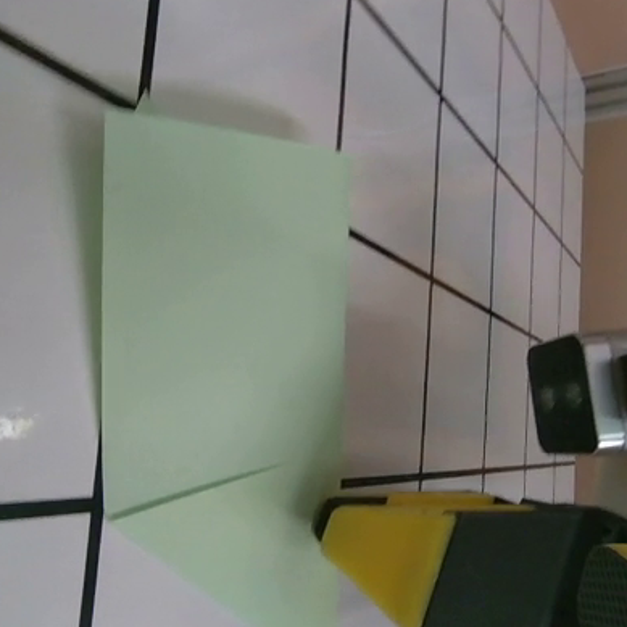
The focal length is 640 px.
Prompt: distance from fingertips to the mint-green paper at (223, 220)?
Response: 12.1cm

